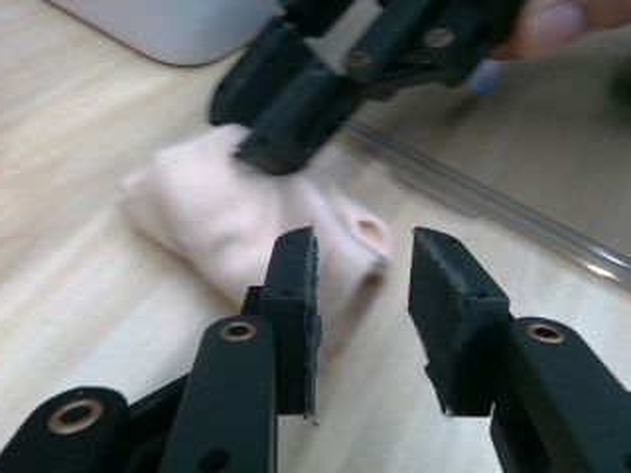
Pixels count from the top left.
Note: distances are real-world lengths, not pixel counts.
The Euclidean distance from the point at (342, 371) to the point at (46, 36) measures 0.217 metres.
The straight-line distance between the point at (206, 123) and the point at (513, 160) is 0.146 metres.
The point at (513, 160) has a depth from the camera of 0.202 metres.
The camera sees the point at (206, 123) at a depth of 0.195 metres.
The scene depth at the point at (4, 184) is 0.164 metres.
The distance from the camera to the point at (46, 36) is 0.216 metres.
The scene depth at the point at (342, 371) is 0.139 metres.
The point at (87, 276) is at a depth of 0.147 metres.
